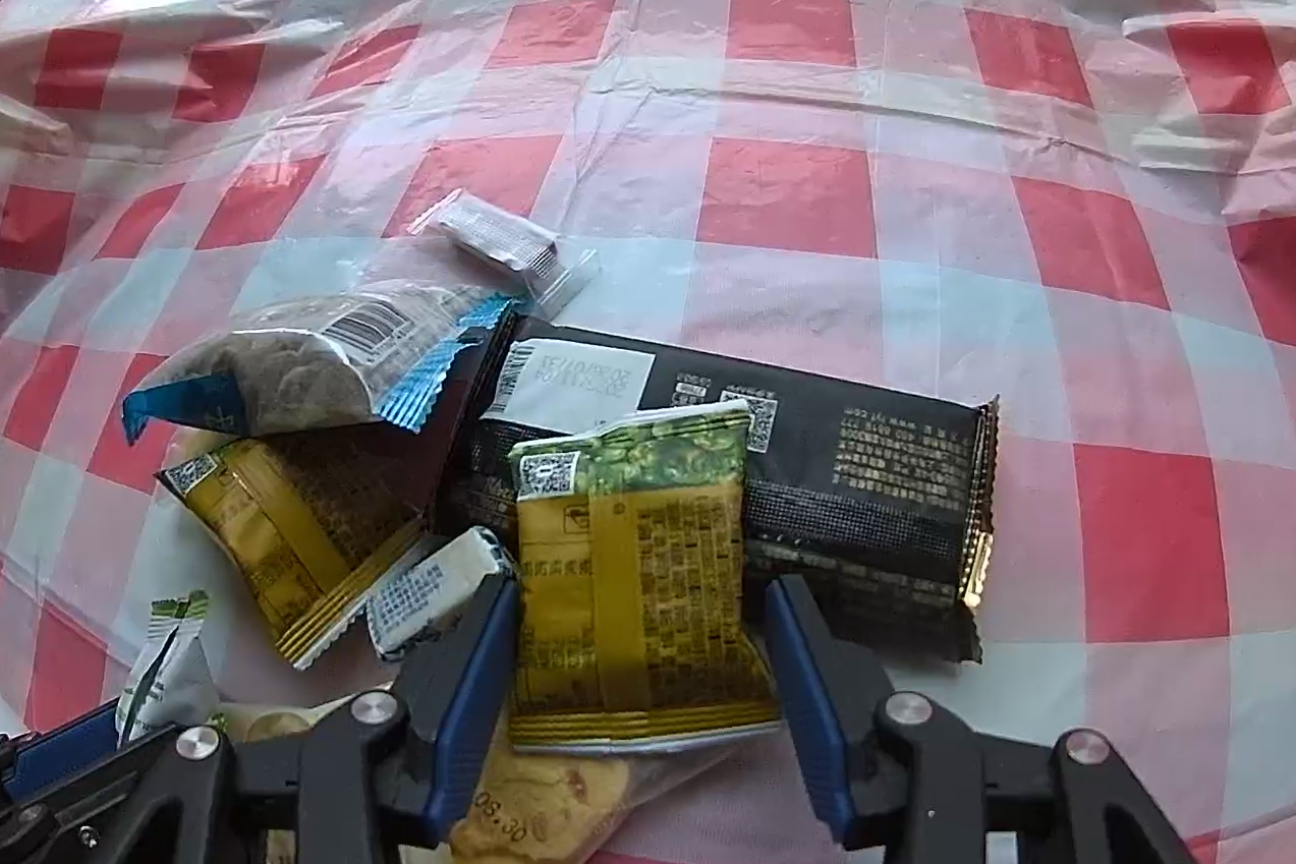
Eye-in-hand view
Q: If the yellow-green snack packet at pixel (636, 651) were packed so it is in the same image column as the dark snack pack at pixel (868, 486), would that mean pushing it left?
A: No
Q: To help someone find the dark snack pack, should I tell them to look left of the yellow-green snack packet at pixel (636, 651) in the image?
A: No
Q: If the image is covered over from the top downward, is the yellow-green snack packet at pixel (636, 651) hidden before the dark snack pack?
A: No
